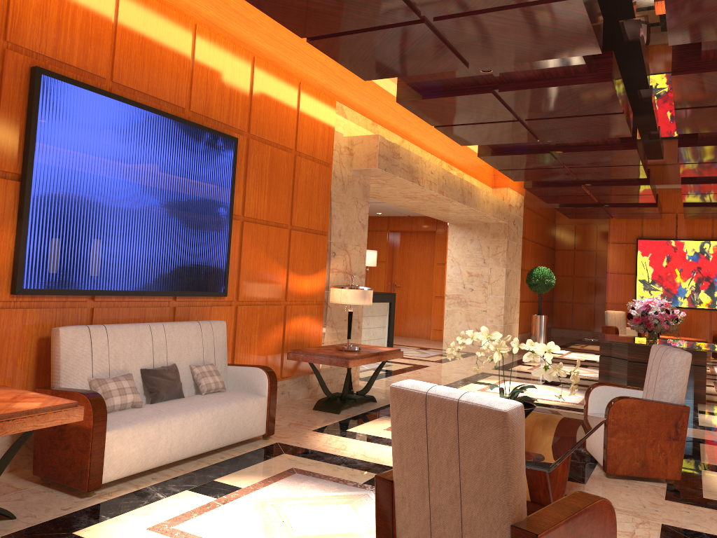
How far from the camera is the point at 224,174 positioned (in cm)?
554

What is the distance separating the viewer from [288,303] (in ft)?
21.6

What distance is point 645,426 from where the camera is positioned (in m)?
4.51

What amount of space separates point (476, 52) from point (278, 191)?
2.41 m

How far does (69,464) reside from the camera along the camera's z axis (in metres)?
3.63

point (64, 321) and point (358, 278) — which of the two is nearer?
point (64, 321)

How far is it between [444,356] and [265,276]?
6.46 metres

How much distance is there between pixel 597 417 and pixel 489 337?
1.20 meters

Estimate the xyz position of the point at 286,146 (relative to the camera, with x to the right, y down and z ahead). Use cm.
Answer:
(-75, -101, 646)

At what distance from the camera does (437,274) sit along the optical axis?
15072 mm

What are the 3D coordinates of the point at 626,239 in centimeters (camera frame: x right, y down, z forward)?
(703, -13, 1628)

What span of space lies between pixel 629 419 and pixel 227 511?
9.55 feet

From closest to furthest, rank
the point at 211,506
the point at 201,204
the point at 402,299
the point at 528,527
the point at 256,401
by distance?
the point at 528,527
the point at 211,506
the point at 256,401
the point at 201,204
the point at 402,299

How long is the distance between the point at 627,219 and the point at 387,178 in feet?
34.2

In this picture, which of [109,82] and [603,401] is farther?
[603,401]

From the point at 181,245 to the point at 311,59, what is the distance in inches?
114

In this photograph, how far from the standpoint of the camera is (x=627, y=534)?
3.50m

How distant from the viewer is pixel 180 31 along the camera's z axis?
5102 millimetres

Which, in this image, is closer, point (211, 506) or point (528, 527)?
point (528, 527)

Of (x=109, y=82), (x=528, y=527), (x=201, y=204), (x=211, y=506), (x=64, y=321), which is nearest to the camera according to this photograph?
(x=528, y=527)

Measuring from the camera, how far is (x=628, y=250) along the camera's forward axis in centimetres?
1623

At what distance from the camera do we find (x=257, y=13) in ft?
19.8

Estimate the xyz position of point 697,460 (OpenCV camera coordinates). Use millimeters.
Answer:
(2848, 1816, 5208)
